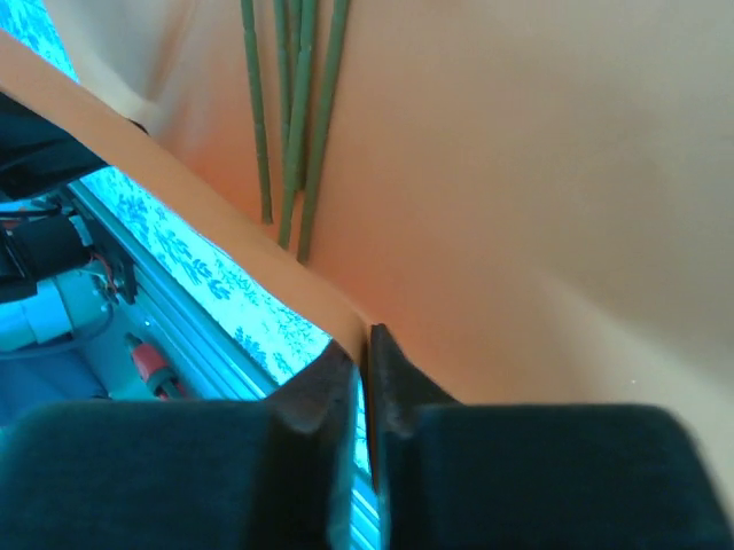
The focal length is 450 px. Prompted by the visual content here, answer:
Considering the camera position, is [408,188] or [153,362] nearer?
[408,188]

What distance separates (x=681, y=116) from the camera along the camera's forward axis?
4.17 inches

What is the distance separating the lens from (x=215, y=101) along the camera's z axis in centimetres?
23.7

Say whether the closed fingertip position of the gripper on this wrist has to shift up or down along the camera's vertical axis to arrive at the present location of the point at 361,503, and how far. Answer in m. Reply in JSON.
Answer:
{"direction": "down", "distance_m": 0.139}

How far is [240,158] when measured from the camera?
0.24 meters

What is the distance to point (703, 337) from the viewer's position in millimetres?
122

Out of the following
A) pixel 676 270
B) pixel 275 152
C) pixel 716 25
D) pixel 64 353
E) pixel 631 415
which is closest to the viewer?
pixel 631 415

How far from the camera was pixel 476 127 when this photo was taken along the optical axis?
14.3 centimetres

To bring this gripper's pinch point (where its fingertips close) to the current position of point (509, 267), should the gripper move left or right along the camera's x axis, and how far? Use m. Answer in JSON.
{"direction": "right", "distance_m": 0.050}

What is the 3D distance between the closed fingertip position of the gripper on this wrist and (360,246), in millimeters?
63

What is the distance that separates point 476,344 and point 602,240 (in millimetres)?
67

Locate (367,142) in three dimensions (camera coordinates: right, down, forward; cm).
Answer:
(-0.1, -5.1, 17.6)

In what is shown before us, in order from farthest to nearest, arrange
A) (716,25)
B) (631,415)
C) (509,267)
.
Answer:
(509,267), (716,25), (631,415)

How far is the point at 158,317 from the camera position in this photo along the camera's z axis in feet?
1.51

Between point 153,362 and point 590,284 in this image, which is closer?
point 590,284

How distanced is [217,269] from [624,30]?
277mm

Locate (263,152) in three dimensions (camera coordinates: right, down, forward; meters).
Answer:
(-0.052, -0.059, 0.221)

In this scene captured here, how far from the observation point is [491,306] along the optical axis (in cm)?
16.7

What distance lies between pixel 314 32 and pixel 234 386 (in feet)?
1.00

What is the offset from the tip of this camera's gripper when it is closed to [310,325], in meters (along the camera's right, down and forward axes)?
(-0.033, 0.012, 0.113)

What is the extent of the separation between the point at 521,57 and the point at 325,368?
100 mm

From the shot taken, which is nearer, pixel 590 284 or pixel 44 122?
pixel 590 284

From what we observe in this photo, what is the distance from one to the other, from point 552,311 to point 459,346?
0.154 feet

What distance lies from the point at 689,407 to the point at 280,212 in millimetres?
189

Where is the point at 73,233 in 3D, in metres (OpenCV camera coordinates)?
(-0.315, -0.043, 0.476)

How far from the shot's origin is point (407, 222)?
0.588 feet

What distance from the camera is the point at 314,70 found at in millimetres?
181
